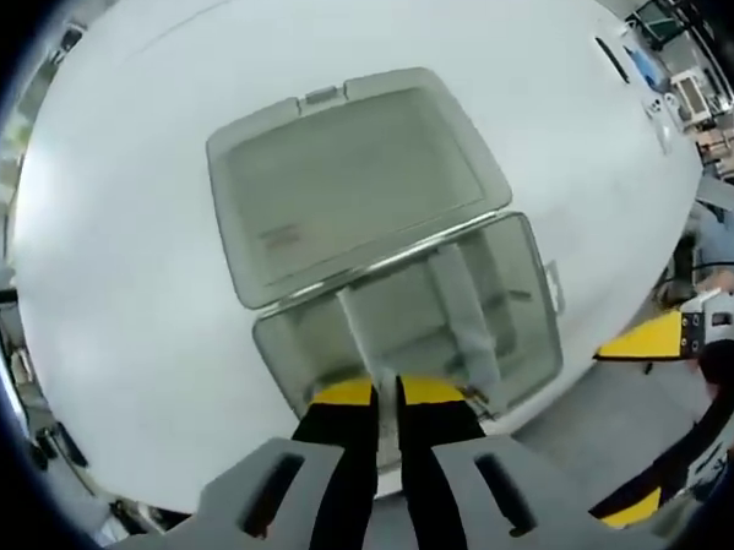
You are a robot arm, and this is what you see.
Question: So how far away from us is the spot at pixel (461, 142) in this picture? Roughly is fine.
Answer: 146 millimeters

Question: So how far away from us is the spot at pixel (230, 153) in this picture? Roughly is fine.
Answer: 137 millimeters

Question: So how far away from us is the spot at pixel (359, 260) in this picture? Roughly is fine.
Answer: 140 millimeters

Question: So how far away from us is the spot at pixel (593, 370) in this picture? Roughly is fine.
Answer: 193 millimeters

Question: So how far away from us is the spot at pixel (571, 232) in this picture? Roughly is fine.
Answer: 180 millimeters

Question: So how far away from us is the spot at pixel (521, 211) in this picture? Roughly is fine.
Answer: 175 millimeters

